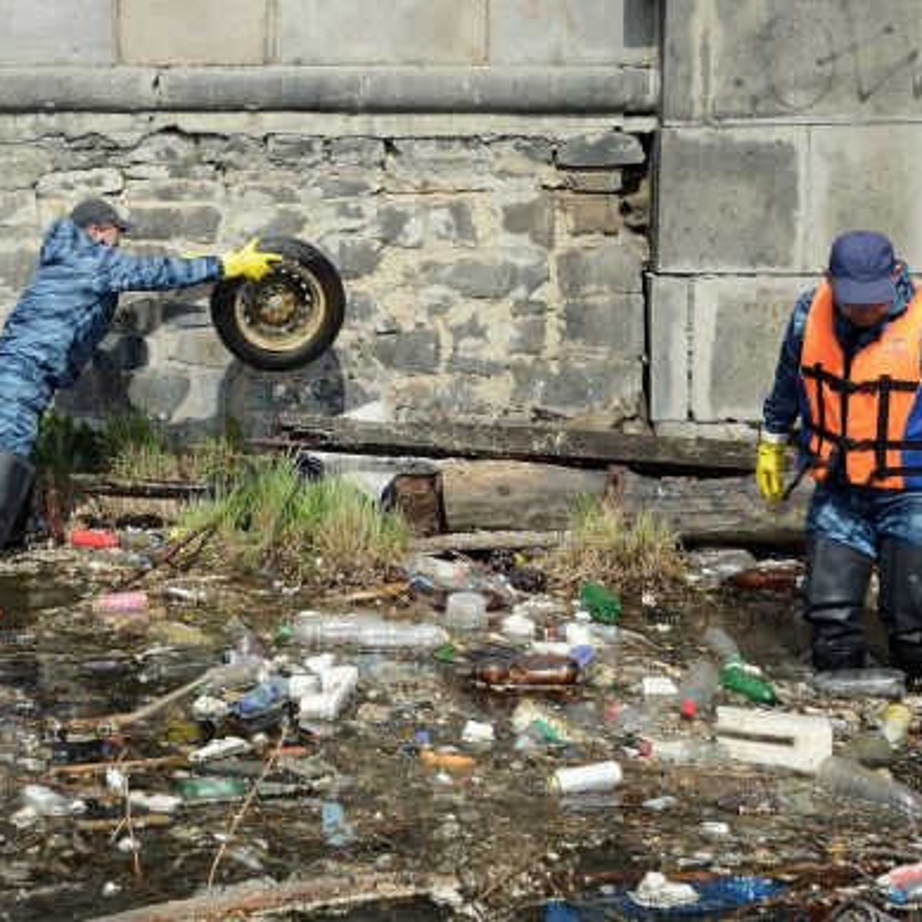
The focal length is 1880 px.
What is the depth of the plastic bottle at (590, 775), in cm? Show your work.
Edges: (549, 782), (623, 774)
Physical span ≈ 20.8 cm
Span in pixels = sqrt((623 - 549)^2 + (782 - 774)^2) = 74 px
Distance = focal length * physical span / span in pixels = 1880 * 20.8 / 74 = 528.4 cm
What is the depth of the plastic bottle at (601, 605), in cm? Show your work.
Edges: (581, 602), (622, 602)
Physical span ≈ 15.6 cm
Span in pixels = 622 - 581 = 41 px
Distance = focal length * physical span / span in pixels = 1880 * 15.6 / 41 = 715.3 cm
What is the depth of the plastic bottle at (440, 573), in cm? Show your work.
Edges: (403, 564), (468, 578)
Physical span ≈ 26.5 cm
Span in pixels = sqrt((468 - 403)^2 + (578 - 564)^2) = 66 px
Distance = focal length * physical span / span in pixels = 1880 * 26.5 / 66 = 754.8 cm
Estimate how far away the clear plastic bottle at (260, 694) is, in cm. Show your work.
Edges: (236, 716), (286, 679)
Physical span ≈ 19.4 cm
Span in pixels = sqrt((286 - 236)^2 + (716 - 679)^2) = 62 px
Distance = focal length * physical span / span in pixels = 1880 * 19.4 / 62 = 588.3 cm
